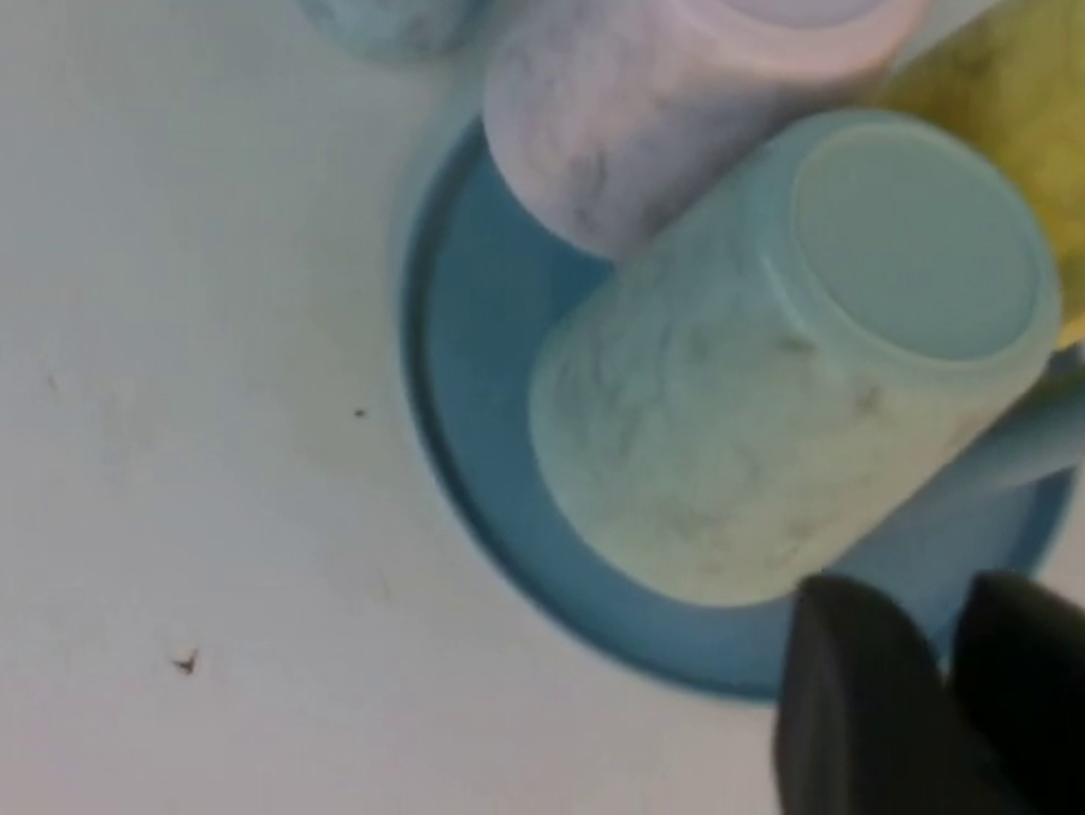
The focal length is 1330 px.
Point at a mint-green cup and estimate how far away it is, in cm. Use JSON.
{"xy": [822, 332], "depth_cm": 21.5}
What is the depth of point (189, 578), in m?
0.330
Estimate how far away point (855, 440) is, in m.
0.224
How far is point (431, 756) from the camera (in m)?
0.327
